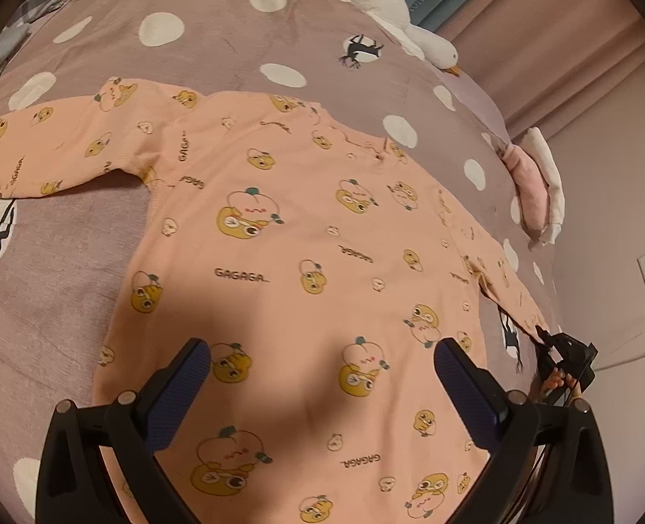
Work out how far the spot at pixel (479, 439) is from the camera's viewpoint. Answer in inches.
2.4in from the camera.

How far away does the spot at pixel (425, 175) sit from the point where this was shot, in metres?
The camera is 0.344m from the spot at pixel (425, 175).

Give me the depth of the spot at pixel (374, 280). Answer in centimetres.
Approximately 21.8cm.

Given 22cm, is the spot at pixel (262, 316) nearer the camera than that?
Yes.

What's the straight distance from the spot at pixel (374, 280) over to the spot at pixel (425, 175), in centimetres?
roughly 21.3cm

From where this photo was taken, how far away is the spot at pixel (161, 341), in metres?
Roughly 0.120m.

